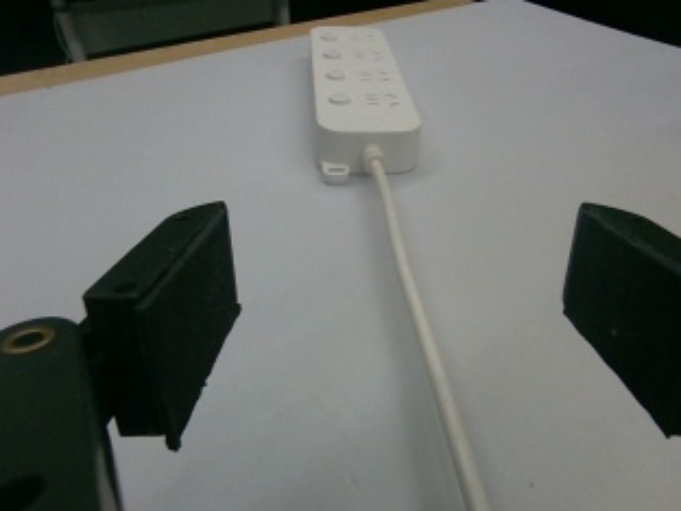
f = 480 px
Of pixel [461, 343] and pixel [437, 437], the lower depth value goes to pixel [437, 437].
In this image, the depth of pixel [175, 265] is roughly 8 cm.
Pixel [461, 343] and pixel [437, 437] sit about 5 cm from each other.
